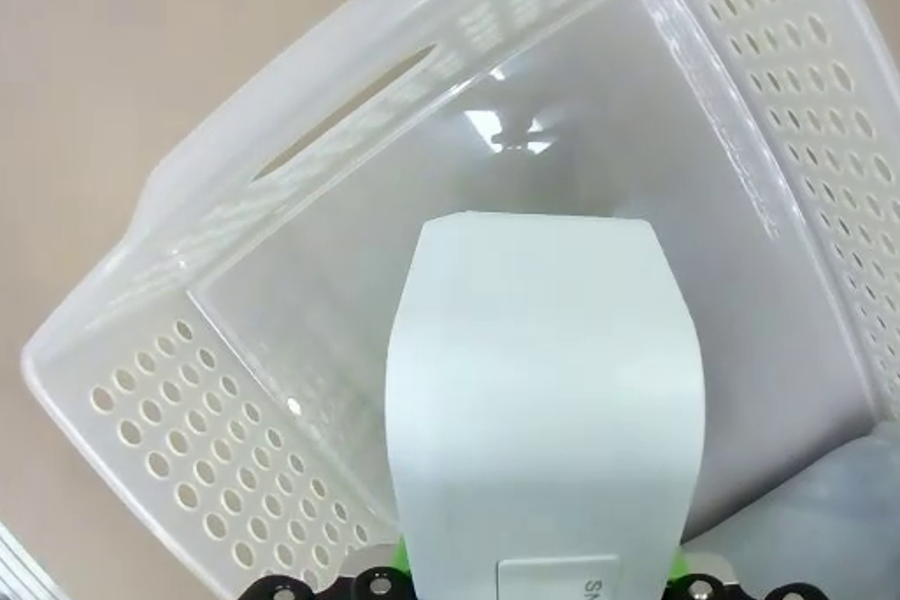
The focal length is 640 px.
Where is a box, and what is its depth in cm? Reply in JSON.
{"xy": [546, 411], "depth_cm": 9.2}
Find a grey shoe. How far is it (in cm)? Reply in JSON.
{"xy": [886, 535], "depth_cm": 18.1}
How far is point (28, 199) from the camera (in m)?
0.211
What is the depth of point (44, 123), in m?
0.199
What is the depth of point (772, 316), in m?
0.191
